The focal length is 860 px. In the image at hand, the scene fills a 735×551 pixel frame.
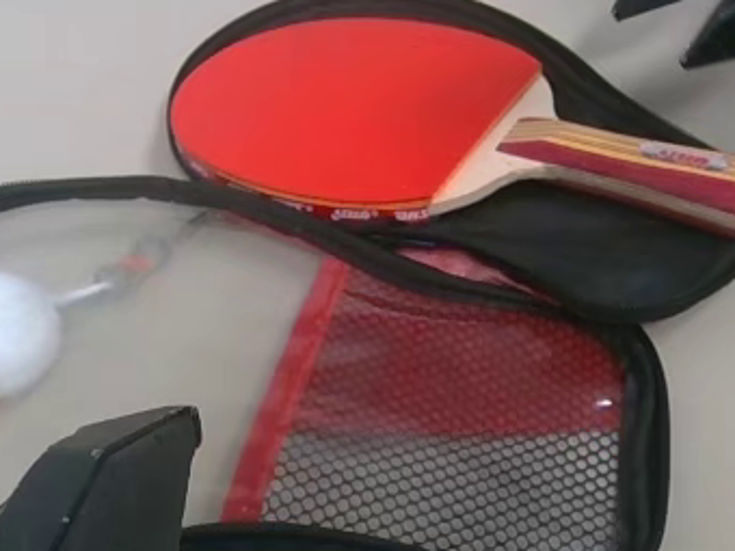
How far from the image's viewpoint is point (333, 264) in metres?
0.308

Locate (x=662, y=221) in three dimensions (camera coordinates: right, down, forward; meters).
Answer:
(0.107, -0.019, 0.306)

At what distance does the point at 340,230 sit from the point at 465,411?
0.292ft

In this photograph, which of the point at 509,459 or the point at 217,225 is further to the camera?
the point at 217,225

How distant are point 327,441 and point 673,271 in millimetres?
134

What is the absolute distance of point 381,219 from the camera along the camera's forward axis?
316 mm

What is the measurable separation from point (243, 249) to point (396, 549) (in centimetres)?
15.8

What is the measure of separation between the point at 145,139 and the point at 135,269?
9.2 centimetres

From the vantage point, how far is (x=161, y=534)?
89 millimetres

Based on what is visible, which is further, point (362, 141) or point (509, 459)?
point (362, 141)

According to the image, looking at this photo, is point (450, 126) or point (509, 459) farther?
point (450, 126)

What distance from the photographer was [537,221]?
0.315 m

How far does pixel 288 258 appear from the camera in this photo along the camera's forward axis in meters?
0.323

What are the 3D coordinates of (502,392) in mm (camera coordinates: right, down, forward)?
(42, 37, 263)

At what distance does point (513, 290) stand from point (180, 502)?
0.667ft

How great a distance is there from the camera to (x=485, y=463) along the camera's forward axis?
9.61 inches

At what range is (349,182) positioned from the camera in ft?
1.089

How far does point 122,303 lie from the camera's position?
1.018 feet

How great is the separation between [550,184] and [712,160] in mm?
60

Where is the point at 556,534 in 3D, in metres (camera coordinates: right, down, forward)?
(0.051, 0.071, 0.223)

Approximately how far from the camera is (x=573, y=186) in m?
0.325
